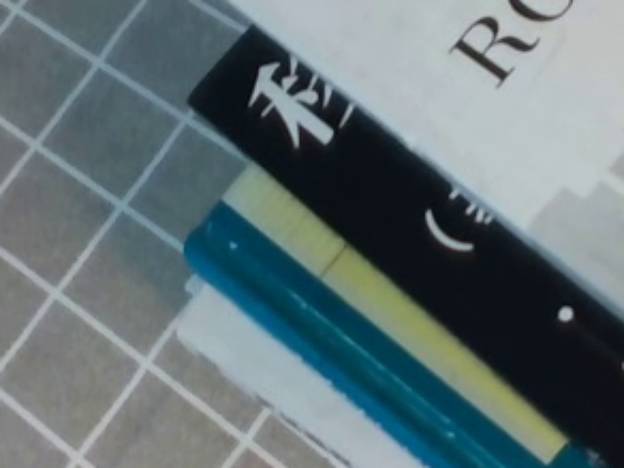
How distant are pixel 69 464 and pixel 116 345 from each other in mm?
43

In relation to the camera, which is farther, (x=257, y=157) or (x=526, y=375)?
(x=257, y=157)

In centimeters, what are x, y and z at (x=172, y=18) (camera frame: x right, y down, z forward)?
(-5.0, -7.7, 47.5)

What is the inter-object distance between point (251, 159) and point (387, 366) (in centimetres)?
6.4

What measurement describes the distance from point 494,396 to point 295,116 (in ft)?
0.287

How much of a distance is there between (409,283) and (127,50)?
214 millimetres

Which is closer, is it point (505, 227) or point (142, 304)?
point (505, 227)

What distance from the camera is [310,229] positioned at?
328 millimetres

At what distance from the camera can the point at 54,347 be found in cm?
45.7

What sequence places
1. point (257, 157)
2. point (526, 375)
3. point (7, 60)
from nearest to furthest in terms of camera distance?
1. point (526, 375)
2. point (257, 157)
3. point (7, 60)

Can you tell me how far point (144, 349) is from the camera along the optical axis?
444 millimetres

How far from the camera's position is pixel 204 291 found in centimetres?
36.3

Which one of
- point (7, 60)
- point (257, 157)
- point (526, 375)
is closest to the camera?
point (526, 375)

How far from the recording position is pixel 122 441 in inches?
17.18

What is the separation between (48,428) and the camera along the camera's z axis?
448mm

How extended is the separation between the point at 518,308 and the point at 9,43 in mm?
282

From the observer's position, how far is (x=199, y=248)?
0.342 metres

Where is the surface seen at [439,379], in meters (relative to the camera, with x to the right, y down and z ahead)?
(0.030, 0.035, 0.306)

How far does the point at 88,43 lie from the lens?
490mm

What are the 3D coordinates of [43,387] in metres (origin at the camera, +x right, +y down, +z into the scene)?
(-0.092, 0.053, 0.454)

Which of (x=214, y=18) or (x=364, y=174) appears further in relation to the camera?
(x=214, y=18)

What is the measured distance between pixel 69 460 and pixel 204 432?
0.163 feet

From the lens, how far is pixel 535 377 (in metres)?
0.286
